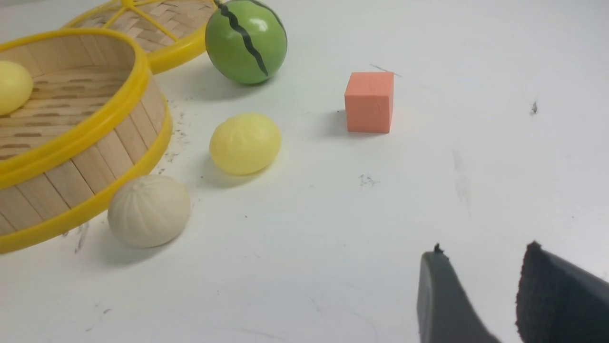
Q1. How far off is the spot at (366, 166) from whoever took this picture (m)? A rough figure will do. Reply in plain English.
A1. Somewhere near 0.31 m.

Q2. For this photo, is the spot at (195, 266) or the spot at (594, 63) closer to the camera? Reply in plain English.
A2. the spot at (195, 266)

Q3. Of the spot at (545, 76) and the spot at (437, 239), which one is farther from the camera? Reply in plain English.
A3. It would be the spot at (545, 76).

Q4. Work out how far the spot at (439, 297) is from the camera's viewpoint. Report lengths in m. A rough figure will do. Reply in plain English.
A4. The spot at (439, 297) sits about 0.09 m away.

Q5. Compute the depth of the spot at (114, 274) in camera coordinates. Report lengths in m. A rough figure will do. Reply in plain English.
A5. Around 0.28 m.

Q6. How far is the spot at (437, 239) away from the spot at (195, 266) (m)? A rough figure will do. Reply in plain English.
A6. approx 0.15 m

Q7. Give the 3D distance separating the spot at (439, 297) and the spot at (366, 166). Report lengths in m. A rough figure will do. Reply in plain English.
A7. Around 0.23 m.

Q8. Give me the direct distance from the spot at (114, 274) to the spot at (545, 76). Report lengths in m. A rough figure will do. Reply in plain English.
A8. Around 0.36 m, point to point.

